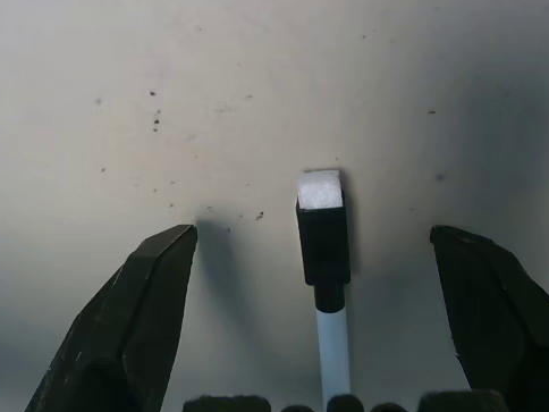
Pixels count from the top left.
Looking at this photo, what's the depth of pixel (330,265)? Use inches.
about 4.7 in

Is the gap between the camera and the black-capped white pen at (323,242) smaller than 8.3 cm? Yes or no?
no

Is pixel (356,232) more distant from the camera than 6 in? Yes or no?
no

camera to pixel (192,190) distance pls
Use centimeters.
about 12.0 cm

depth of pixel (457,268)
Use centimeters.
about 10.7 cm

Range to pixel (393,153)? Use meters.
about 0.111 m

